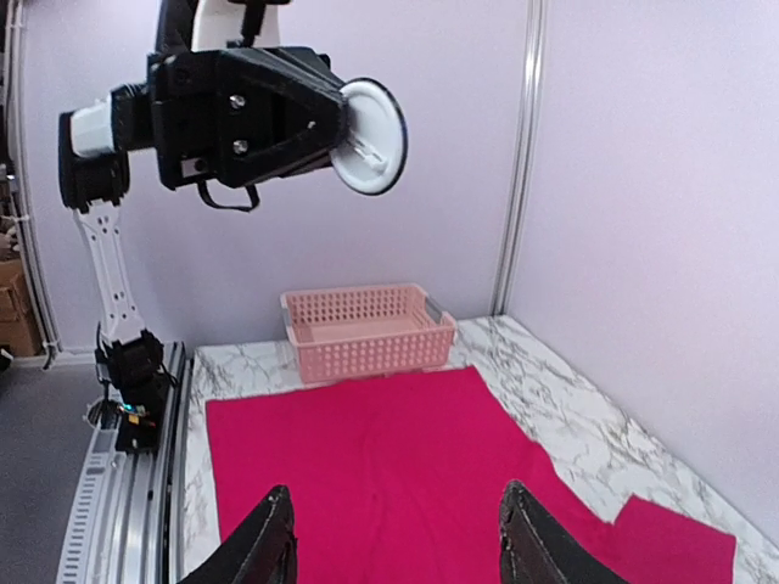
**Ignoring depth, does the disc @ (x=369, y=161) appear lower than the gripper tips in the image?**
No.

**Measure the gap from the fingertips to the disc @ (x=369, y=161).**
Around 11.5 centimeters.

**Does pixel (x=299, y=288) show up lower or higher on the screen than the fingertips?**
Higher.

